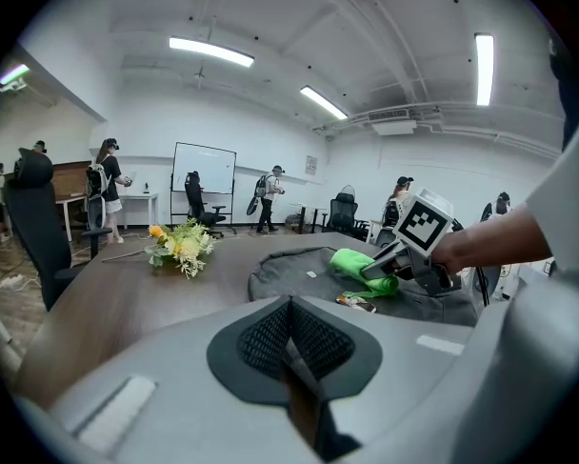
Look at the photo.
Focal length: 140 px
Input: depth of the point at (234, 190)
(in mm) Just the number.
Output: 3071
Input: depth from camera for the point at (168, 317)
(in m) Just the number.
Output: 0.173
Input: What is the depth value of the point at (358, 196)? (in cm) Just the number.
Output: 360.6
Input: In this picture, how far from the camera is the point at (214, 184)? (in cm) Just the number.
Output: 254.2
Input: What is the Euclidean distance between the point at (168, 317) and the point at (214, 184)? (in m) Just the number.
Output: 2.892
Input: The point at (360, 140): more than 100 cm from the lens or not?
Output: Yes
